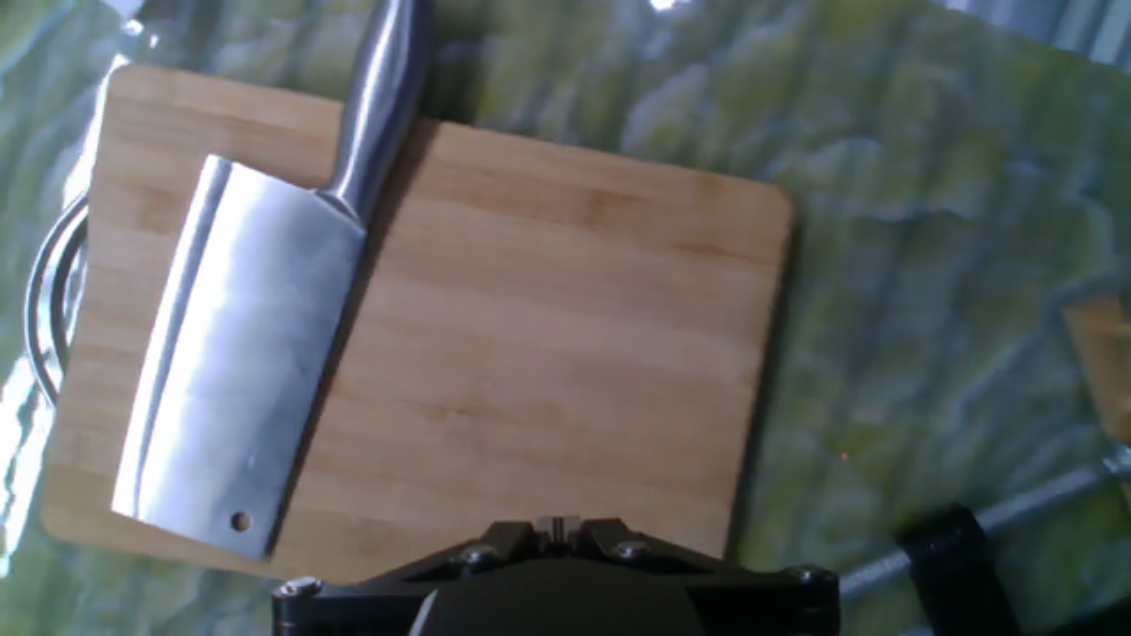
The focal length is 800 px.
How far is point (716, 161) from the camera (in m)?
0.405
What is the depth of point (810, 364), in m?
0.413
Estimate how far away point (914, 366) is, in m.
0.414
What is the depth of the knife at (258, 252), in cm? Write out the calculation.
True span ≈ 8.4 cm
Endpoints: (184, 228), (352, 284)
Apparent span = √((352 − 184)² + (284 − 228)²) = 177 px
Depth = focal length × true span ÷ apparent span = 800 × 8.4 ÷ 177 = 38.0 cm
